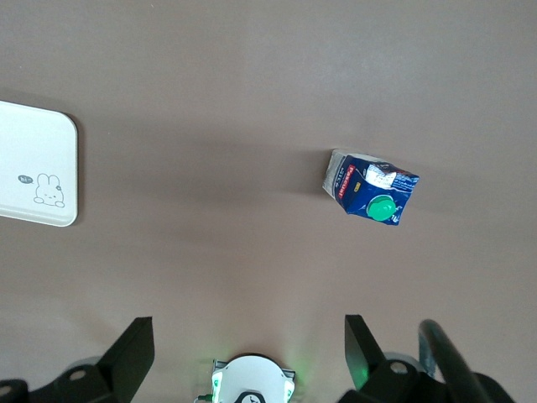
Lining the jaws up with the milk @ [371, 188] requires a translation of 13.1 centimeters right and 5.1 centimeters up.
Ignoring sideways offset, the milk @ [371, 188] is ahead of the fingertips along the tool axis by 22.3 centimeters.
